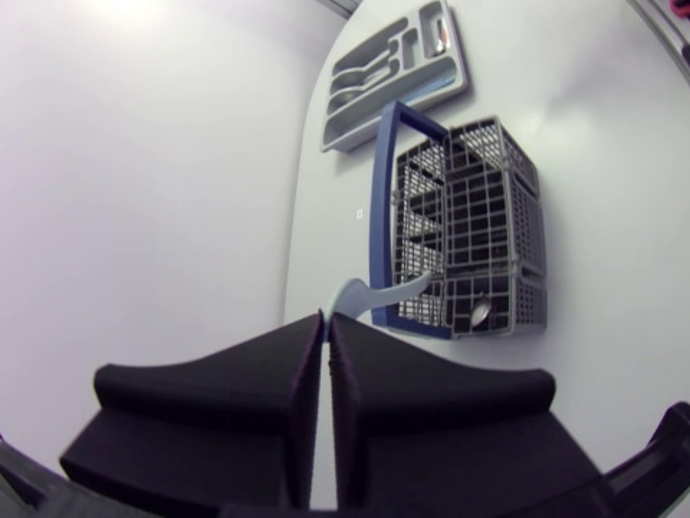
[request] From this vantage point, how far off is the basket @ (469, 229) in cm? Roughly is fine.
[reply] 30
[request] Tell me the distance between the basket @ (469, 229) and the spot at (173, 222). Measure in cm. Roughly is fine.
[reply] 61
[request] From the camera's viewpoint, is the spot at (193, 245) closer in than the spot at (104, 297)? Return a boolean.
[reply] false
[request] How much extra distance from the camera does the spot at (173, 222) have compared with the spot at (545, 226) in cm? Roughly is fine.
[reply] 31
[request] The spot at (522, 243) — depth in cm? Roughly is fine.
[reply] 28
